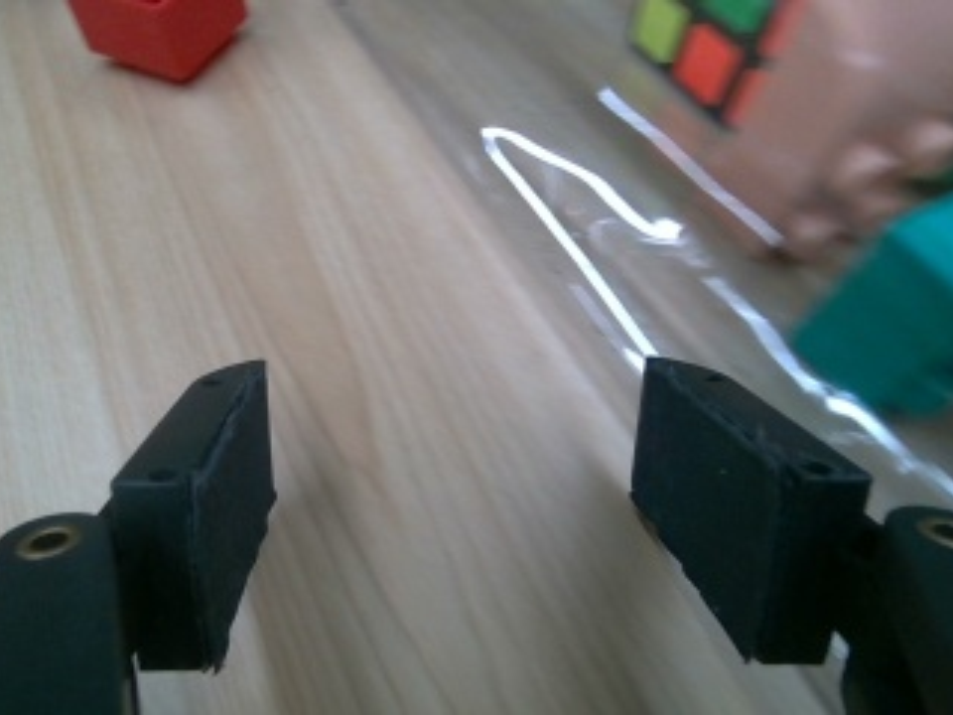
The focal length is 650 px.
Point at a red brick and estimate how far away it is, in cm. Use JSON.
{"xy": [156, 34], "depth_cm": 15.4}
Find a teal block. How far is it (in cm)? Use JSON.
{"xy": [945, 308], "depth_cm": 9.5}
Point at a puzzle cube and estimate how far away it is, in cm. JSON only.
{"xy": [704, 46], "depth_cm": 14.9}
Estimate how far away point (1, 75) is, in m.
0.173
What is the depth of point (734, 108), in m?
0.149
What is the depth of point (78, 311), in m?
0.132
